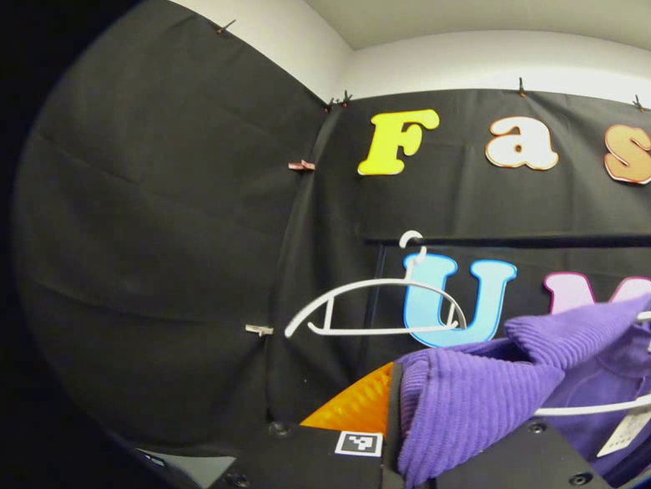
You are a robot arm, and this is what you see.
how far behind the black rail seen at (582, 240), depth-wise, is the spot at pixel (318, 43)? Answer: Approximately 1427 mm
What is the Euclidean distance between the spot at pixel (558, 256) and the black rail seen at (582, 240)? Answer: Approximately 459 mm
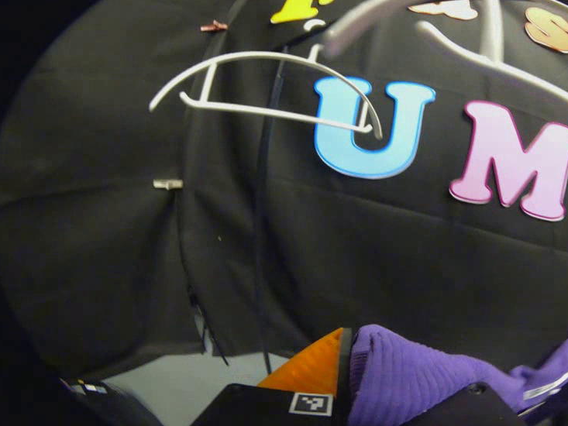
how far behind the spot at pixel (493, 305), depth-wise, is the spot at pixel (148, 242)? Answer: Approximately 342 mm
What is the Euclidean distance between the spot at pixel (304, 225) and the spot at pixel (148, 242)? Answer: Approximately 566 mm
